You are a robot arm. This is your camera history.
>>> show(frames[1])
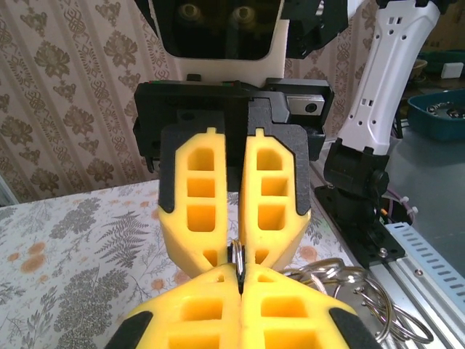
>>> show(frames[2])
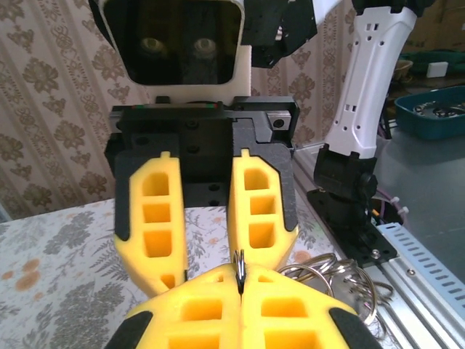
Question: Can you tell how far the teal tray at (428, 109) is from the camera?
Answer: 30.2 in.

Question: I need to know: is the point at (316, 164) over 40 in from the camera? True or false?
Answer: False.

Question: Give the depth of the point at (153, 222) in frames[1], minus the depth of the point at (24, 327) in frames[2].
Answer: 5.5 in.

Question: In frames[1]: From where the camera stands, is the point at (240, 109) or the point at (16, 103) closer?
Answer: The point at (240, 109).

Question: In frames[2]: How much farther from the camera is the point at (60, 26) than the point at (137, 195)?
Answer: 17.0 in.

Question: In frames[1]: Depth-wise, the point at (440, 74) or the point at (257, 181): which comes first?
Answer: The point at (257, 181).

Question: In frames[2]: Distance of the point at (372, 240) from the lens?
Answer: 17.8 in.

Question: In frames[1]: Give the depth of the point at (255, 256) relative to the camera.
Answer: 4.1 in.

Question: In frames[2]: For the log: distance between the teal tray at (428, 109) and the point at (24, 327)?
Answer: 39.4 in.

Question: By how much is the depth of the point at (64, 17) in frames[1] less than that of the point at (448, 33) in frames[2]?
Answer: 33.8 in.

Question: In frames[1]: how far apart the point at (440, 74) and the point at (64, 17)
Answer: 52.3 in.

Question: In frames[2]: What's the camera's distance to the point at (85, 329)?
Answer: 15.9 in.

